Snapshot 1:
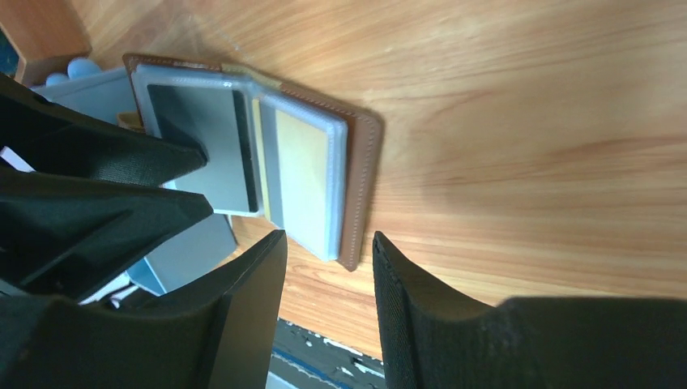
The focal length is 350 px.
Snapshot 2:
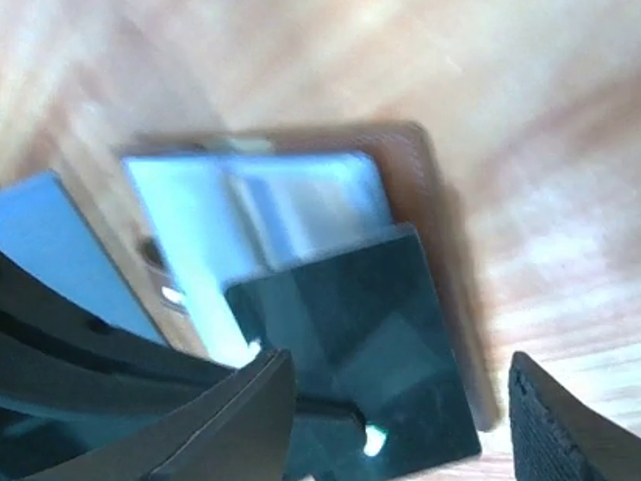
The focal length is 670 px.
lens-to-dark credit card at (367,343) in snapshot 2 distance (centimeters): 19.1
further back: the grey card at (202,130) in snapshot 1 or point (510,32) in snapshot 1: grey card at (202,130) in snapshot 1
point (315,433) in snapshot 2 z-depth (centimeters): 19.3
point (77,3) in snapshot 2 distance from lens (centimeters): 26.8
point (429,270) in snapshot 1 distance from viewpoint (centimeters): 18.1
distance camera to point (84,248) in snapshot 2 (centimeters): 36.0
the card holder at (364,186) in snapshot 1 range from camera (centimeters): 17.4
